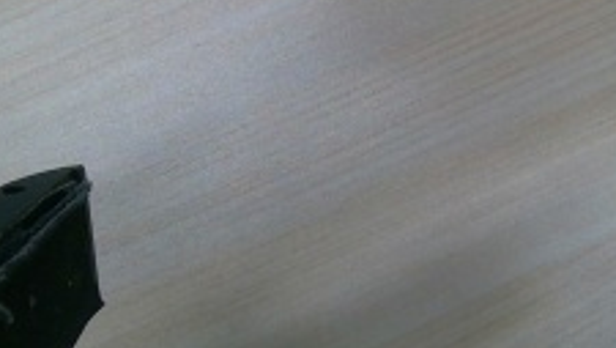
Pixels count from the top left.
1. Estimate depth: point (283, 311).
126 millimeters.
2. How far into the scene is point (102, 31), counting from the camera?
141 millimeters.
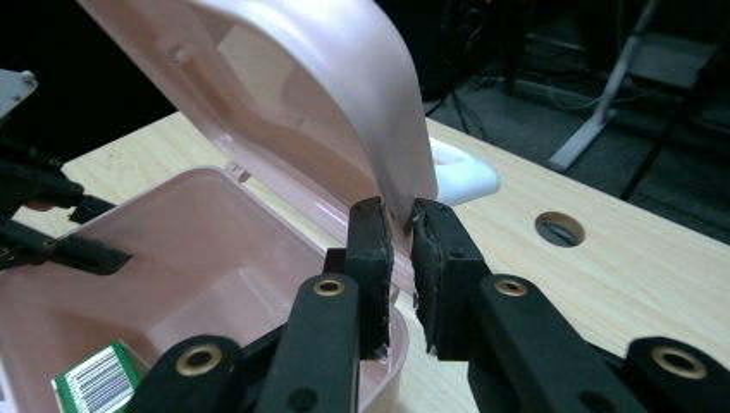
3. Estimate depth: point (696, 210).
1210 millimeters.
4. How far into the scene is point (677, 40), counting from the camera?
1222 millimeters.
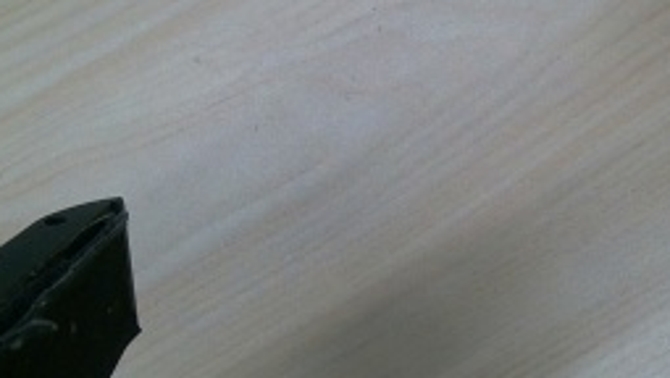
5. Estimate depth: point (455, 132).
150 millimeters.
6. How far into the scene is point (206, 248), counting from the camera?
153 millimeters.
